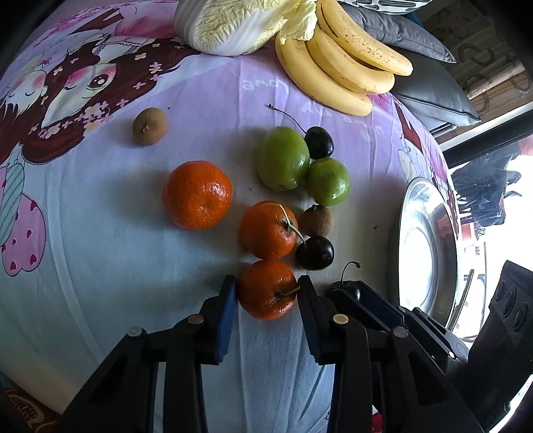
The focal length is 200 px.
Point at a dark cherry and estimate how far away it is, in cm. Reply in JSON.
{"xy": [315, 254], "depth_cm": 13.5}
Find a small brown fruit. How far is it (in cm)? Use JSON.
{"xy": [150, 125], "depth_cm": 10.5}
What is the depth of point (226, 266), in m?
0.127
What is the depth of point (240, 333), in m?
0.121
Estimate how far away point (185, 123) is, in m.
0.132
